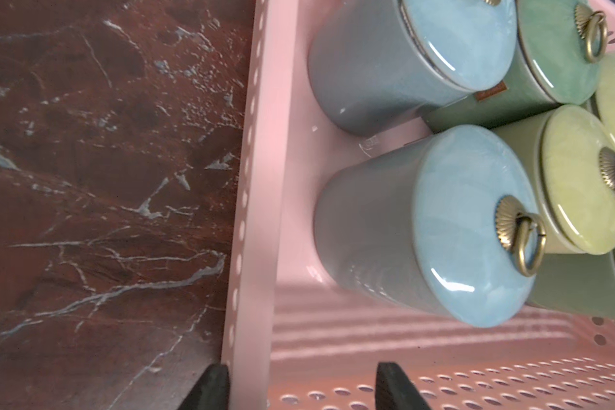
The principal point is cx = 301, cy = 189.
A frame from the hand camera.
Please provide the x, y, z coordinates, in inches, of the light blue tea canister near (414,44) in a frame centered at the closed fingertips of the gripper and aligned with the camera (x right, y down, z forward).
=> (1.9, -4.3, 1.7)
